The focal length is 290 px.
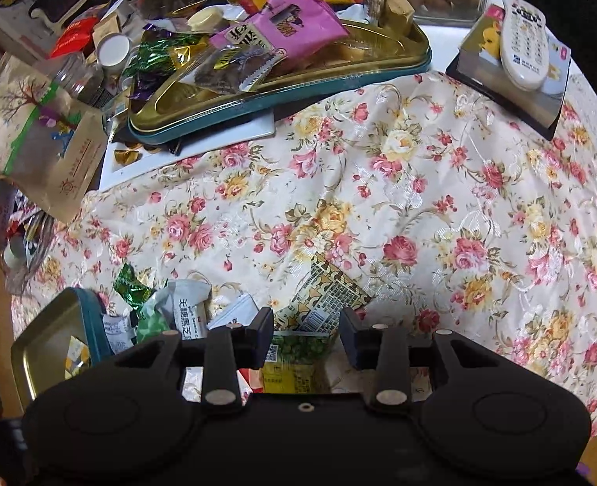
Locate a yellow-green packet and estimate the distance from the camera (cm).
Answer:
[297,354], 18.5 cm

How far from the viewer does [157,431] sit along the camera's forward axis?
4.2 cm

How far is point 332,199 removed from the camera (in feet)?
0.728

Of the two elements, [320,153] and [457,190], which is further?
[320,153]

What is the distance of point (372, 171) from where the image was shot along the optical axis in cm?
21.8

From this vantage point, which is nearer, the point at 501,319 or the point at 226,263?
the point at 501,319

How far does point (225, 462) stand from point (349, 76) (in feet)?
0.814

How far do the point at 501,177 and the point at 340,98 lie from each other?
149 mm

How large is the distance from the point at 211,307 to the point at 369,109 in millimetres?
204

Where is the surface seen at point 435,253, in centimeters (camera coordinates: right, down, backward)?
(10.0, 0.8, -19.7)

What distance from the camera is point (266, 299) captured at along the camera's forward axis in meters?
0.219

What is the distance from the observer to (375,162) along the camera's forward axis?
218 millimetres

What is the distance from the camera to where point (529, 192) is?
182 mm

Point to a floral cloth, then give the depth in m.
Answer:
(418,201), 0.203 m

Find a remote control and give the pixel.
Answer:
(524, 37)

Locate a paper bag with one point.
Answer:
(47, 143)

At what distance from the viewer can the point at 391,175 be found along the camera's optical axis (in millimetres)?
210

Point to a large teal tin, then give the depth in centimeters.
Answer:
[281,92], 21.2 centimeters

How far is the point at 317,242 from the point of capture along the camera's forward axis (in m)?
0.221

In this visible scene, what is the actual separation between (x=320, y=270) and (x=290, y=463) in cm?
16.5

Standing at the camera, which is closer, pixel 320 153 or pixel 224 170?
pixel 320 153

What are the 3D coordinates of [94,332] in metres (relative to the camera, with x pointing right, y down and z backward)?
(-0.206, 0.089, -0.231)
